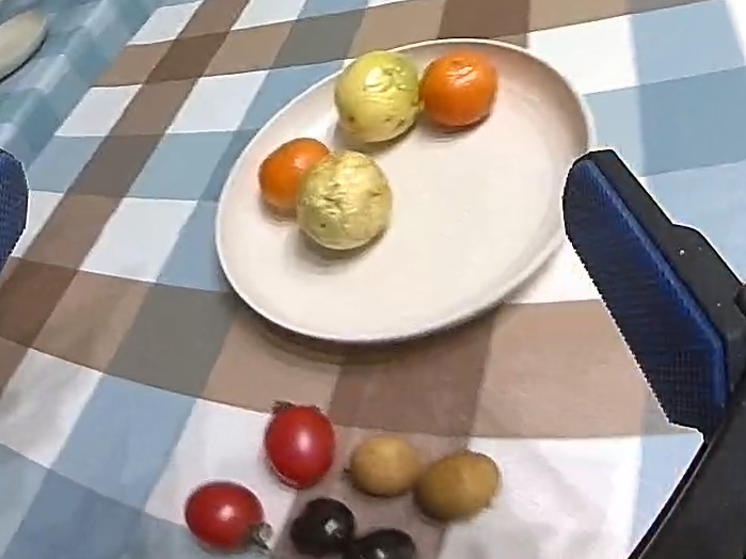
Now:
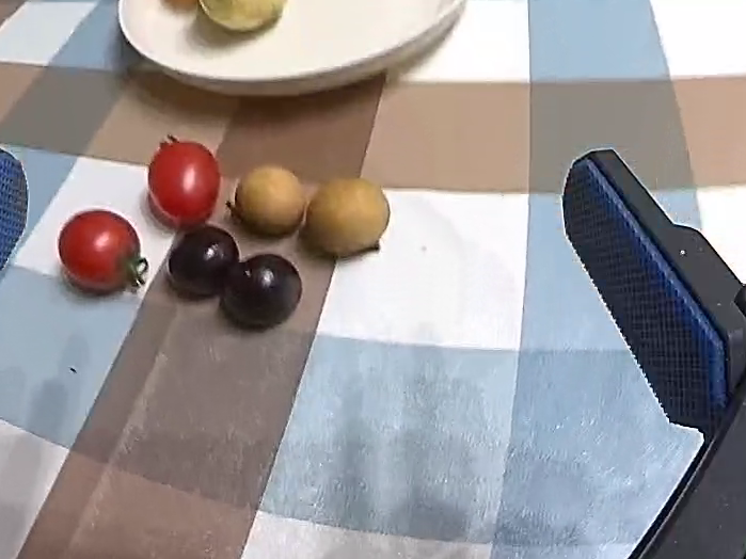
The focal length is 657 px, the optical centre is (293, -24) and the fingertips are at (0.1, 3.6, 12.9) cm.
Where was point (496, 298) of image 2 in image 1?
[600, 550]
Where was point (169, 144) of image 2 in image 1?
[282, 409]
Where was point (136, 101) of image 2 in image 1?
[247, 333]
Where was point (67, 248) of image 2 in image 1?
[194, 517]
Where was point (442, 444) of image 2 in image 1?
out of view
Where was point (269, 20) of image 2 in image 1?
[375, 237]
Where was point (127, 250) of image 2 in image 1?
[250, 520]
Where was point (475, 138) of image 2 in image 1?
[588, 374]
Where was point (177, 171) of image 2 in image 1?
[292, 435]
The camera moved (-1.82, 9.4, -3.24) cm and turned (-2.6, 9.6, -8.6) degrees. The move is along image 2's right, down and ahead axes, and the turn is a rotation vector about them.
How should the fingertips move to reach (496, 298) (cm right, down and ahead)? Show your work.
Match in image 1: (600, 550)
Lens distortion: too large to triangulate
Depth: about 19.5 cm
Right of the camera: about 6.9 cm
Down from the camera: about 10.9 cm
From the fingertips = (right, down, depth) - fingertips = (6.9, 10.9, 19.5) - (0.1, 3.6, 12.9) = (6.8, 7.3, 6.6) cm
Between the fingers? no
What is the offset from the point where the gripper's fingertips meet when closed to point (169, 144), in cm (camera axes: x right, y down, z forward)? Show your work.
Match in image 1: (282, 409)
Lens distortion: too large to triangulate
Depth: about 25.8 cm
Right of the camera: about -5.1 cm
Down from the camera: about 6.8 cm
From the fingertips = (right, down, depth) - fingertips = (-5.1, 6.8, 25.8) - (0.1, 3.6, 12.9) = (-5.2, 3.2, 12.9) cm
Between the fingers? no
